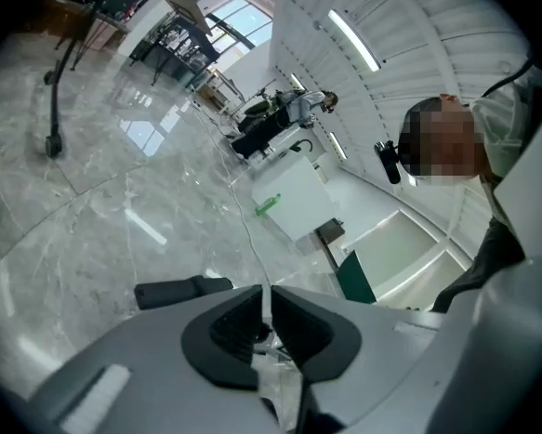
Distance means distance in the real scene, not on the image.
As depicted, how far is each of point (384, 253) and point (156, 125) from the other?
4.357 meters

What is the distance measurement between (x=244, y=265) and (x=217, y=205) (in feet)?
1.073

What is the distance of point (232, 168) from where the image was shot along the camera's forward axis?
122.3 cm

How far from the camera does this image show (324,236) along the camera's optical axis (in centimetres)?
416.1

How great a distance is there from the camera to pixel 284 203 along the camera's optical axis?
4.004ft

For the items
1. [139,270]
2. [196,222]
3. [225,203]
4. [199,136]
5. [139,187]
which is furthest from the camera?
[199,136]

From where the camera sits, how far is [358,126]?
3.179 m

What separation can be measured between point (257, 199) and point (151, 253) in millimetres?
945

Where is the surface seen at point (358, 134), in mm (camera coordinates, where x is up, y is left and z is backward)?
(2418, -2567, -3417)

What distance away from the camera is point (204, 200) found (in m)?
0.617

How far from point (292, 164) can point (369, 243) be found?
3464 millimetres

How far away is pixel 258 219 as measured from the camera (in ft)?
3.362

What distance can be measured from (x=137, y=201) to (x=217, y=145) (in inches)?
45.19

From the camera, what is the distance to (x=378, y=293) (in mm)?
2428

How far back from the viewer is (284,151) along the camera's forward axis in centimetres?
164.5

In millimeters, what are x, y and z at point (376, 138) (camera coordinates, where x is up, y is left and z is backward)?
(2002, -2672, -2837)

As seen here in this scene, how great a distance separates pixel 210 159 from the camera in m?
0.941

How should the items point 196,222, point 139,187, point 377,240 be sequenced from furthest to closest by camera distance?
point 377,240 → point 196,222 → point 139,187

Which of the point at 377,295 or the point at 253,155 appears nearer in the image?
the point at 253,155

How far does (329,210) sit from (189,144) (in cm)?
127.6

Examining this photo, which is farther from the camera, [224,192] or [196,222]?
[224,192]

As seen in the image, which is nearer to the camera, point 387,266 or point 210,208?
point 210,208

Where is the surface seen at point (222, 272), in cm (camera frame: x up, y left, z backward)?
(-20.0, 17.2, -46.4)
